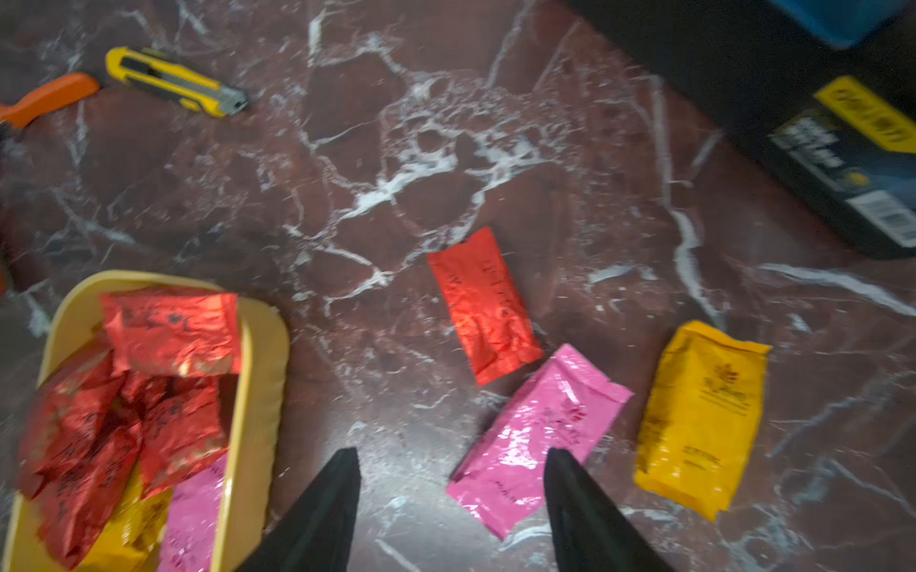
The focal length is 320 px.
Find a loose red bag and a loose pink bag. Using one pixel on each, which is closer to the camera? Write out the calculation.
Loose red bag: at (483, 306), depth: about 23.7 cm
Loose pink bag: at (536, 435), depth: about 21.4 cm
Compare the depths: 21.4 < 23.7
Closer to the camera: loose pink bag
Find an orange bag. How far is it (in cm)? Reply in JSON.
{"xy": [702, 421], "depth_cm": 20.5}
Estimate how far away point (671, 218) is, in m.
0.251
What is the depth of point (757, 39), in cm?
18.4
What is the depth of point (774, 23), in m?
0.171
